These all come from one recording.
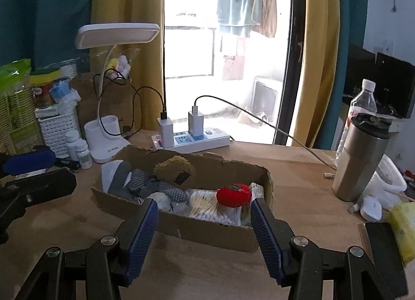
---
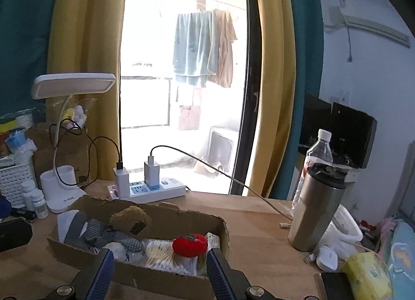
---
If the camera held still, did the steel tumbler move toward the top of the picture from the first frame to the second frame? no
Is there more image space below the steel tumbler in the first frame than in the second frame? yes
